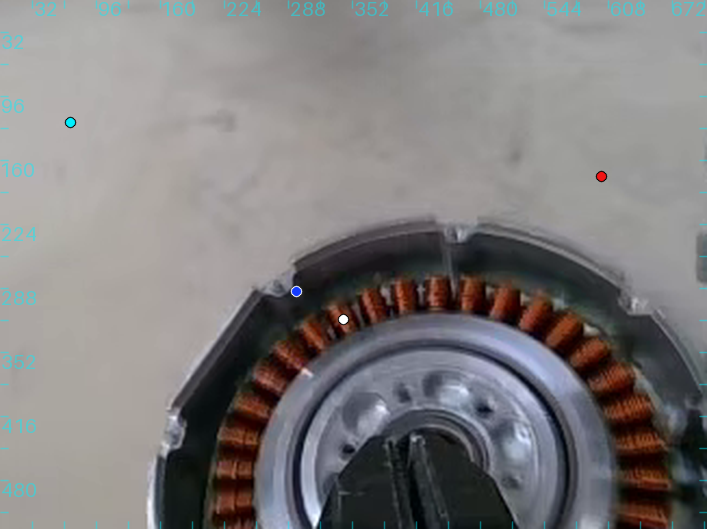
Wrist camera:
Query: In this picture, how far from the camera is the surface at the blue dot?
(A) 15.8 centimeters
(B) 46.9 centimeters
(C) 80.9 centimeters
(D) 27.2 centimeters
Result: (A) 15.8 centimeters
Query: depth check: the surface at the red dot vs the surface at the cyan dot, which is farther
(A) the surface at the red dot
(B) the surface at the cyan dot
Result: (B) the surface at the cyan dot
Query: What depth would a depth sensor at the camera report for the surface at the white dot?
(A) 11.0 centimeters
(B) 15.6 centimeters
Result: (B) 15.6 centimeters
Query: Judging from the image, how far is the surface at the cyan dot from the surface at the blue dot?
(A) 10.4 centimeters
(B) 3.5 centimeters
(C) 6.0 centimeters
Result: (A) 10.4 centimeters
